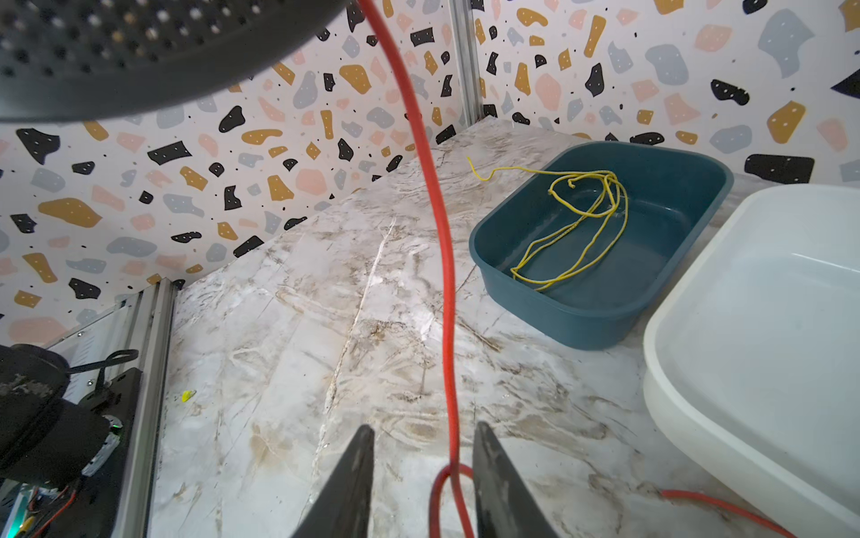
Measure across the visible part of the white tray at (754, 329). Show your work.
Real span ≈ 21.6 cm
Edges: (752, 195), (752, 503)
Span in the image = 503 - 195 = 308 px
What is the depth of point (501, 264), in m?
0.35
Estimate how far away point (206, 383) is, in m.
0.36
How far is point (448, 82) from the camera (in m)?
0.68
